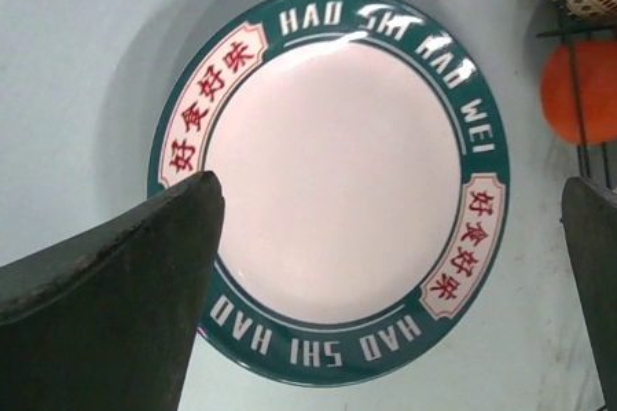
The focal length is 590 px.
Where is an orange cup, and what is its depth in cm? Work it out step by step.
Position in the image: (613, 113)
Edge pixels: (606, 41), (606, 140)
Size in pixels = 140 - 41 = 99 px
Physical size ~ 5.7 cm
Depth = focal length * physical size / size in pixels = 590 * 5.7 / 99 = 34.0 cm
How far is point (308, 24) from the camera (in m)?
0.298
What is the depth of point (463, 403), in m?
0.356
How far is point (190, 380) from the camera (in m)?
0.277
